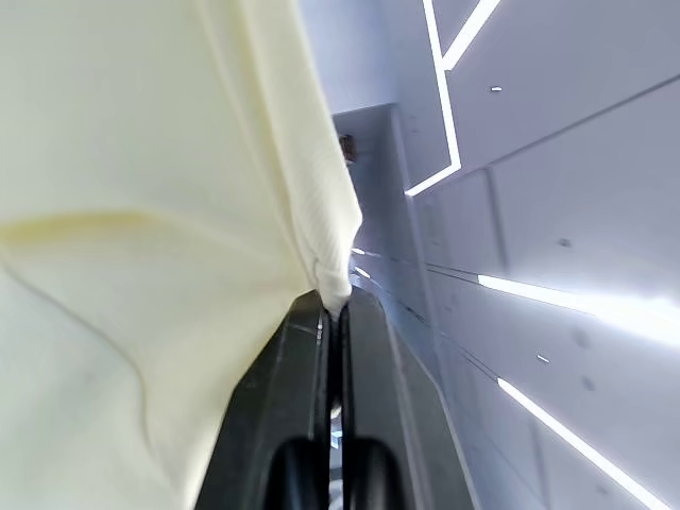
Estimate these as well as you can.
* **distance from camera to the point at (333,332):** 74 millimeters
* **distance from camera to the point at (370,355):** 64 millimeters
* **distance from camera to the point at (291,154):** 74 millimeters
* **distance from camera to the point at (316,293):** 73 millimeters
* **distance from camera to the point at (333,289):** 74 millimeters
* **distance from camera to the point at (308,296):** 73 millimeters
